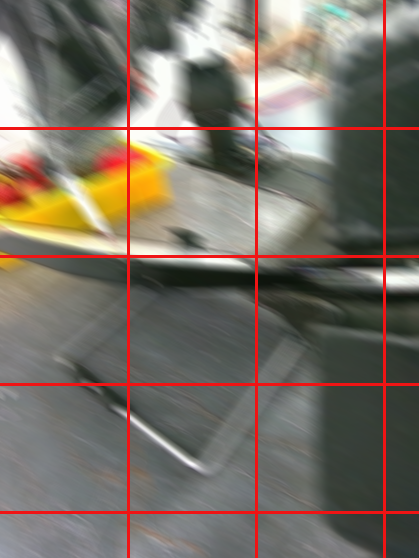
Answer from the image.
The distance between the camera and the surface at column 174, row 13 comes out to 29.8cm.
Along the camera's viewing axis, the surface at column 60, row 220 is 43.7cm out.
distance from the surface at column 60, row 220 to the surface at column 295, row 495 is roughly 40.0cm
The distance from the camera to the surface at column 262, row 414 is 20.1cm.
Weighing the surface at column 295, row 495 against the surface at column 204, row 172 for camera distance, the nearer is the surface at column 295, row 495.
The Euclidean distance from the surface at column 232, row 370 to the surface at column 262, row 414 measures 3.8cm.
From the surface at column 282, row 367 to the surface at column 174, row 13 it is 31.0cm.
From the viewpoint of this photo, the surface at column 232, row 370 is 23.1cm away.
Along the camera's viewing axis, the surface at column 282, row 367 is 22.5cm out.
